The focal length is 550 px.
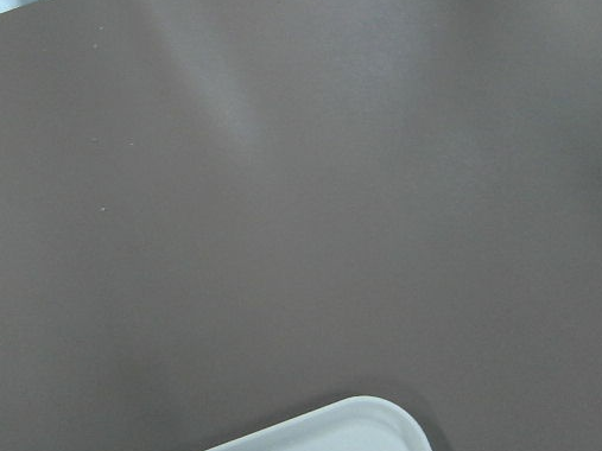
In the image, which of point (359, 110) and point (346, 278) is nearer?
point (346, 278)

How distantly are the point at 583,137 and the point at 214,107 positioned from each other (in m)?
0.258

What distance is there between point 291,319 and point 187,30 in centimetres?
24.7

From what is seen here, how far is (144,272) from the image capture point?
35.5 cm

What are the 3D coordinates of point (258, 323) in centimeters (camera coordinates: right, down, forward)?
(-2.6, 6.0, 33.9)

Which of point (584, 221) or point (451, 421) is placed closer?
point (451, 421)

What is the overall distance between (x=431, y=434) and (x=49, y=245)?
26.8 centimetres

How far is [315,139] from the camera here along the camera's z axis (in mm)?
390

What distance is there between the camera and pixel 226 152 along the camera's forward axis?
388 mm

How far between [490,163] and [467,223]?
0.160 feet

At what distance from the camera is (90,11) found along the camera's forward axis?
44.5cm

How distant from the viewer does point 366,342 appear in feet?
1.090

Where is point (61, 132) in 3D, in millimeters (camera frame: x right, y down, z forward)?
(-176, -68, 400)

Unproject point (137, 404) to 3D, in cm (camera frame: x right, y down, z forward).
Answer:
(-9.6, 10.5, 32.2)

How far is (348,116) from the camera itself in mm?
396

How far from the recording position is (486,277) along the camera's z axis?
34.6 cm

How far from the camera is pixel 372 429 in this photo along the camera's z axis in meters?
0.310

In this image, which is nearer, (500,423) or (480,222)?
(500,423)

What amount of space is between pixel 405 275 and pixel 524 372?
0.087 metres

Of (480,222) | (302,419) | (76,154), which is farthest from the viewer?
(76,154)

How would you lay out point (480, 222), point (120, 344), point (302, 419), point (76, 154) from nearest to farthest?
point (302, 419)
point (120, 344)
point (480, 222)
point (76, 154)

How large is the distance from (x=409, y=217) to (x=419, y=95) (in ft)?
0.319

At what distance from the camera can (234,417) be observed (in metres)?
0.318
